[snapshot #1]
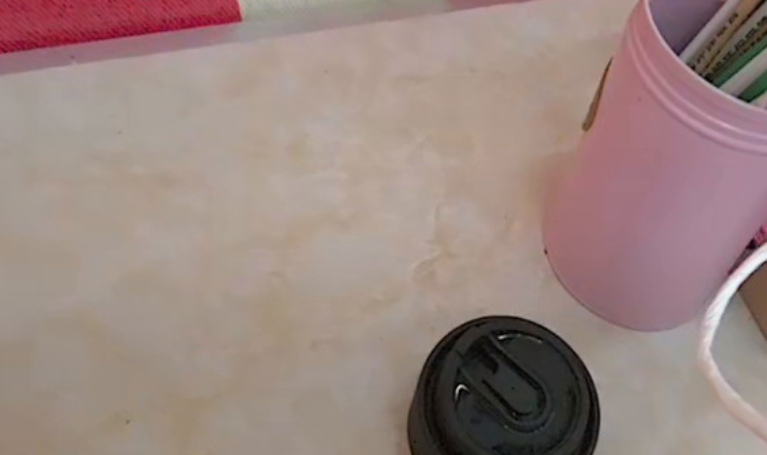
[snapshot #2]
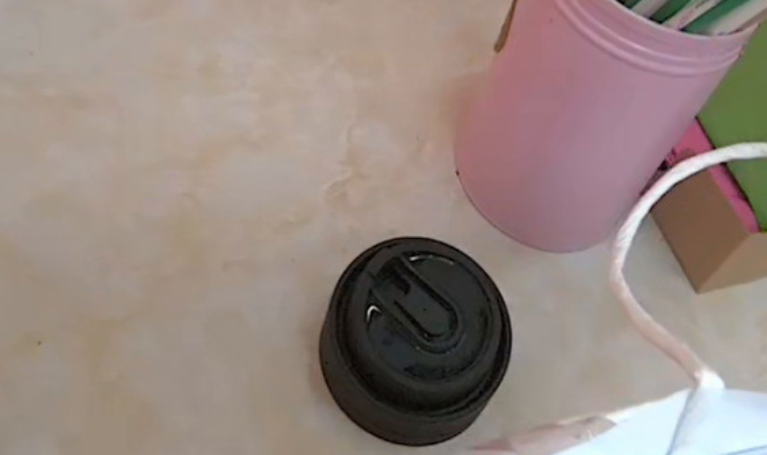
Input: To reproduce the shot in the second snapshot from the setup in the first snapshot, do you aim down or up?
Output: down
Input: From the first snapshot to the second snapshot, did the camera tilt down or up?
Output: down
